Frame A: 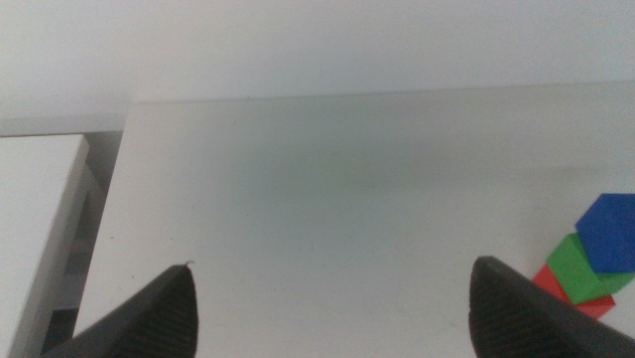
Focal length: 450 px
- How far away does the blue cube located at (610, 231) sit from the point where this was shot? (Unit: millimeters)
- 370 mm
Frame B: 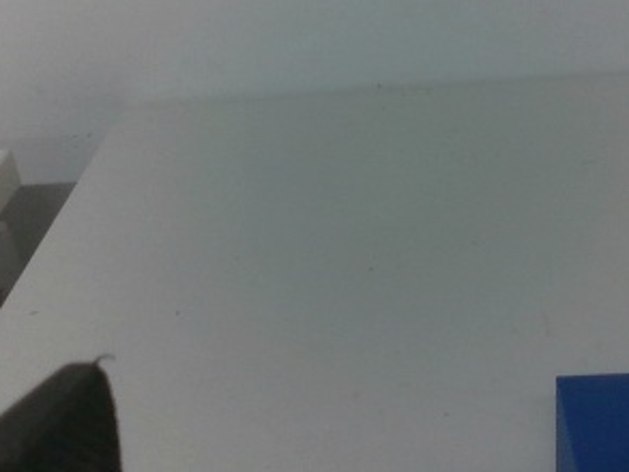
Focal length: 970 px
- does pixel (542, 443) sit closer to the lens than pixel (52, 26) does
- Yes
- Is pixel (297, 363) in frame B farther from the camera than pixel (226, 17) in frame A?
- No
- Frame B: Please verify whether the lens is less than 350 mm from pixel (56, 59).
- No
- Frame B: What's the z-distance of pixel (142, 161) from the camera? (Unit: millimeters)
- 579 mm
